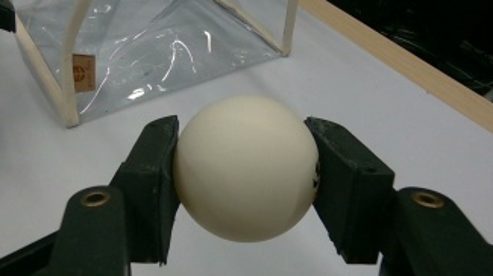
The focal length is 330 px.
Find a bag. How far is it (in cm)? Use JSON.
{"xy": [147, 17], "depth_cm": 40.1}
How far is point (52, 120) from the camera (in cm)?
27.2
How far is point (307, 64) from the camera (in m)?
0.371
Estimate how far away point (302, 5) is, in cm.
51.8
